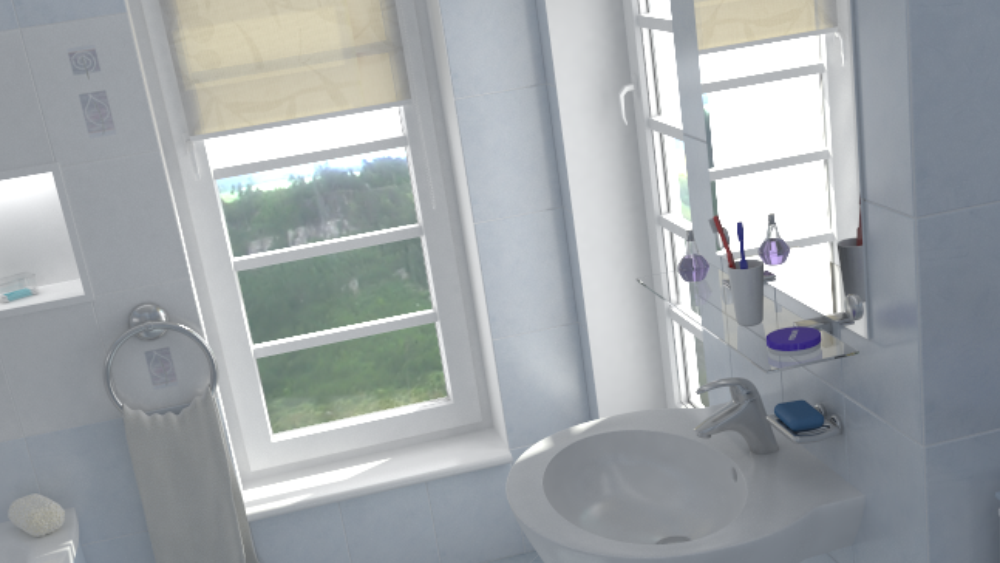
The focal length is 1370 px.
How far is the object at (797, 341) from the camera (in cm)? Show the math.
Endpoints: (766, 342), (821, 336)
Real size ≈ 8.5 cm
Apparent size = √((821 − 766)² + (342 − 336)²) = 55 px
Distance = focal length × real size ÷ apparent size = 1370 × 8.5 ÷ 55 = 211.7 cm
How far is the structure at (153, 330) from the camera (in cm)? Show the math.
Endpoints: (103, 365), (217, 365)
Real size ≈ 29.8 cm
Apparent size = 217 − 103 = 114 px
Distance = focal length × real size ÷ apparent size = 1370 × 29.8 ÷ 114 = 358.1 cm
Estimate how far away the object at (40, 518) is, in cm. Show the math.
Endpoints: (7, 515), (65, 515)
Real size ≈ 15.0 cm
Apparent size = 65 − 7 = 58 px
Distance = focal length × real size ÷ apparent size = 1370 × 15.0 ÷ 58 = 354.3 cm
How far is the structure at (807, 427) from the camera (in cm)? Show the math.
Endpoints: (777, 404), (828, 436)
Real size ≈ 9.9 cm
Apparent size = √((828 − 777)² + (436 − 404)²) = 60 px
Distance = focal length × real size ÷ apparent size = 1370 × 9.9 ÷ 60 = 226.1 cm
